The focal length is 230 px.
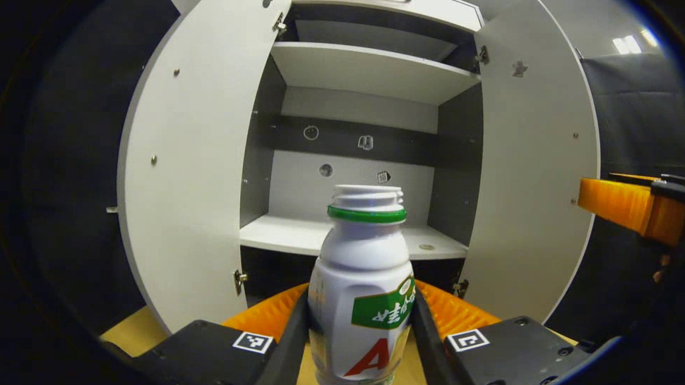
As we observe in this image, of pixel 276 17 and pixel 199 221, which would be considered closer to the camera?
pixel 199 221

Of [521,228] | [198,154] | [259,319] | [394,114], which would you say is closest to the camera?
[259,319]

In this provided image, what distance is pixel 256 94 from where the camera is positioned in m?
0.367

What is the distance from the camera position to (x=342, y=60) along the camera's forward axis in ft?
1.396

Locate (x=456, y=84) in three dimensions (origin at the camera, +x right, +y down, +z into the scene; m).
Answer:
(0.285, -0.306, 0.456)

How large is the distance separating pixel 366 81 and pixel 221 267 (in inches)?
23.18

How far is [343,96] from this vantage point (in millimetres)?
623

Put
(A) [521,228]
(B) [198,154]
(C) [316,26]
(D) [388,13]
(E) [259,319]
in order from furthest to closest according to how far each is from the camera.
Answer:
(C) [316,26], (D) [388,13], (A) [521,228], (B) [198,154], (E) [259,319]

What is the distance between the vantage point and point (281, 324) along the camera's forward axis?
9.1 cm

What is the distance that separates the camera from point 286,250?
0.404 meters

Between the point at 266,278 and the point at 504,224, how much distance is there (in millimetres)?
598

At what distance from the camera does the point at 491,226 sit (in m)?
0.349

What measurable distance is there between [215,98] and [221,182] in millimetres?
140

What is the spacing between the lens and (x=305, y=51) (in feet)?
1.291

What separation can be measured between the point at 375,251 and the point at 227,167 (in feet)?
1.014

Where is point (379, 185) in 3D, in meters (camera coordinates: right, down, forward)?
(0.110, -0.024, 0.664)

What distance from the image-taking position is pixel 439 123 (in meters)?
0.635

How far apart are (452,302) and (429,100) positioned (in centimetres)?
67.2

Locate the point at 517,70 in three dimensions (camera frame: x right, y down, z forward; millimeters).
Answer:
(313, -244, 254)

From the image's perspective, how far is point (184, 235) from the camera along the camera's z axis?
21.9cm

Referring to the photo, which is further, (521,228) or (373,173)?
(373,173)

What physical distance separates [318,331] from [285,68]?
0.594 m

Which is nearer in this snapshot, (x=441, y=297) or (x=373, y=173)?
(x=441, y=297)
